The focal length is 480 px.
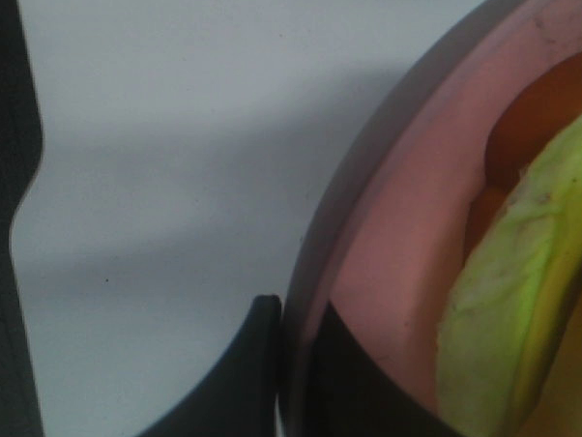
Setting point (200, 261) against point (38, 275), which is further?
point (200, 261)

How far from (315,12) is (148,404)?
0.263 meters

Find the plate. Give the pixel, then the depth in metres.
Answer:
(403, 234), 0.118 metres

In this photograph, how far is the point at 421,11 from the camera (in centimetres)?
29.0

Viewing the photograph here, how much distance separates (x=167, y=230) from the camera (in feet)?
0.919

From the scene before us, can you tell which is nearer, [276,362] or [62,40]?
[276,362]

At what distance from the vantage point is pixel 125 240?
0.273m

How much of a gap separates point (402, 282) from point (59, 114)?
0.641 feet

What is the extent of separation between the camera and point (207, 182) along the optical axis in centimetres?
27.8

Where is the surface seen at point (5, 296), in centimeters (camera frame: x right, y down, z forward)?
(-15.2, 4.1, 26.0)

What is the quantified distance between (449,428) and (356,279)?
5.5 centimetres

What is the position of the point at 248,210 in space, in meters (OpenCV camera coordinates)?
(-0.026, -0.005, 0.295)

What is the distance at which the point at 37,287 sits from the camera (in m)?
0.264

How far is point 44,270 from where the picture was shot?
0.263 meters

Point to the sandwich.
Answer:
(519, 282)

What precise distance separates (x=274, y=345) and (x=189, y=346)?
0.772 feet

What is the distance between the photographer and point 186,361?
316 millimetres

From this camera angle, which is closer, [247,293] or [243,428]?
[243,428]

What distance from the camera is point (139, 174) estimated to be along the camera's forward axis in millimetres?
263
